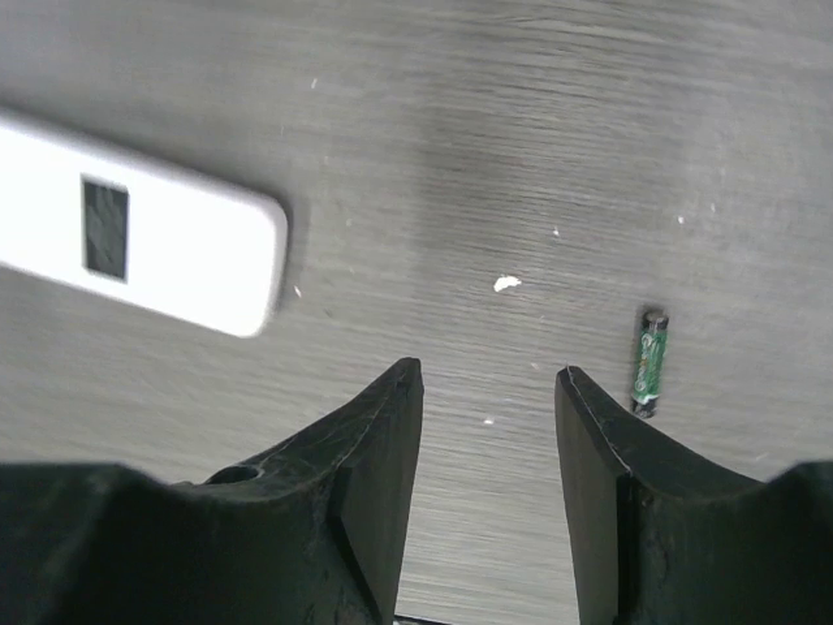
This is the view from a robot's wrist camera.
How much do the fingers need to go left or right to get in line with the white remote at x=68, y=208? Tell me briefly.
Maybe 0.151 m to the left.
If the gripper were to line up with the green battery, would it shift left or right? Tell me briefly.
right
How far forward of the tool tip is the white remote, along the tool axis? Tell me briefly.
About 0.073 m along the axis.
